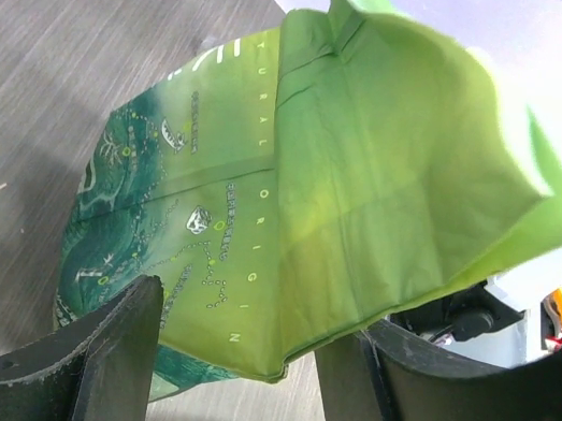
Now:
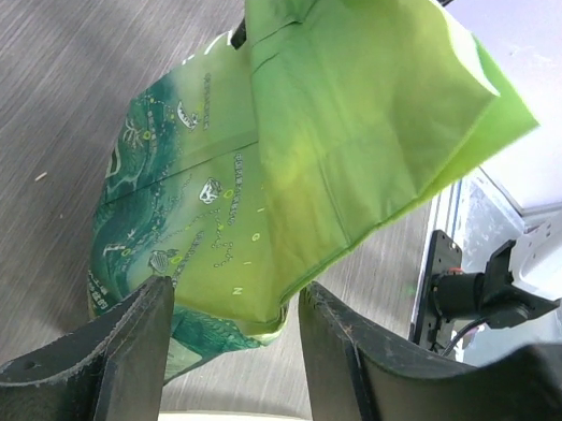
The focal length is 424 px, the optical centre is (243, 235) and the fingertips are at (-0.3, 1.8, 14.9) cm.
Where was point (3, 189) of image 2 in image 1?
out of view
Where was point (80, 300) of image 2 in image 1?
[41, 322]
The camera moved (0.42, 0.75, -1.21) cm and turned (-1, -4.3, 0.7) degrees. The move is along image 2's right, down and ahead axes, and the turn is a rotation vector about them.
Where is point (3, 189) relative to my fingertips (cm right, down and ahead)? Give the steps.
Same point in image 1: out of view, so can't triangulate
Estimated depth ≈ 30.0 cm
Right of the camera ≈ -17.2 cm
Down from the camera ≈ -3.3 cm
Offset = (right, down, depth) - fingertips = (-17.2, -3.3, 30.0) - (-0.3, 1.8, 14.9) = (-16.9, -5.1, 15.1) cm
Is that point where the fingertips would close? no
